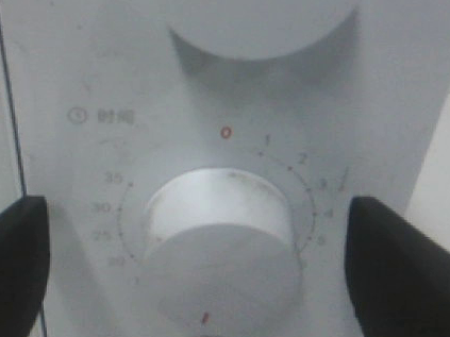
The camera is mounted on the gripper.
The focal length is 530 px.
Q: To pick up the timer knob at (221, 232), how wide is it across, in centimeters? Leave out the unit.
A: 3.3
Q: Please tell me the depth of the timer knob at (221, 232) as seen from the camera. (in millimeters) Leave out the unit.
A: 114
